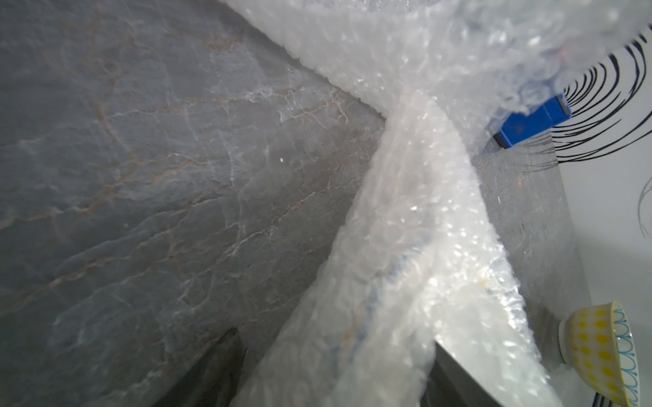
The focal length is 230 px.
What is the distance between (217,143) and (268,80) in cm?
4.3

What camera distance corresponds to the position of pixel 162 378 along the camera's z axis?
0.081m

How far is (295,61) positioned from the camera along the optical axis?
128 mm

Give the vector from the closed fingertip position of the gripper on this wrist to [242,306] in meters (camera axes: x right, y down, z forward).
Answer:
(-0.036, -0.009, 0.004)

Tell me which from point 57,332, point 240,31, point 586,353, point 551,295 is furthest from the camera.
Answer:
point 551,295

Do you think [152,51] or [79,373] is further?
[152,51]

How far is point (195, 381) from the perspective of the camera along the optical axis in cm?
6.4

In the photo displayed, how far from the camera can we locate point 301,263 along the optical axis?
0.116 m

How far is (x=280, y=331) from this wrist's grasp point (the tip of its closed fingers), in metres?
0.024

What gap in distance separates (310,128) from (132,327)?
0.112 m

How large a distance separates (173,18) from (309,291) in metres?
0.131

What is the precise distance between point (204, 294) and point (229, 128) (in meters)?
0.069

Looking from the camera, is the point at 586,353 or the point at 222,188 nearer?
the point at 222,188

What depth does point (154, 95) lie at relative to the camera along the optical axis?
0.092 m

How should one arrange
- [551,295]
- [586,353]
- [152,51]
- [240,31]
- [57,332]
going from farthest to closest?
[551,295], [586,353], [240,31], [152,51], [57,332]

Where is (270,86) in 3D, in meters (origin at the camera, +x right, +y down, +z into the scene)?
(-0.028, -0.058, 0.119)

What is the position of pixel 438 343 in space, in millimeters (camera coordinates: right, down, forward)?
(41, 46, 81)

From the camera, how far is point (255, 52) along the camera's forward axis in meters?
0.116

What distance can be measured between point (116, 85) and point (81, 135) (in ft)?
0.070

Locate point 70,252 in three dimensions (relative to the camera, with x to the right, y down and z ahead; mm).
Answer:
(-82, 14, 74)

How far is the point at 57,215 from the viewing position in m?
0.073

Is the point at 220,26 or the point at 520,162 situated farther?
the point at 520,162

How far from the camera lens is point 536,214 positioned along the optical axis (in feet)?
1.066

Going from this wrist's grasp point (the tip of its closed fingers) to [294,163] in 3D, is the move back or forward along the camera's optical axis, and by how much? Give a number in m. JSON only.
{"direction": "forward", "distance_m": 0.027}

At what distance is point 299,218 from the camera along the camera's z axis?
4.70 inches

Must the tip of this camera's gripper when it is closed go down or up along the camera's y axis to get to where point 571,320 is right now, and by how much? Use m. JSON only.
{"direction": "down", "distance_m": 0.091}

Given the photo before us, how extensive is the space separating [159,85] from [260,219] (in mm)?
66
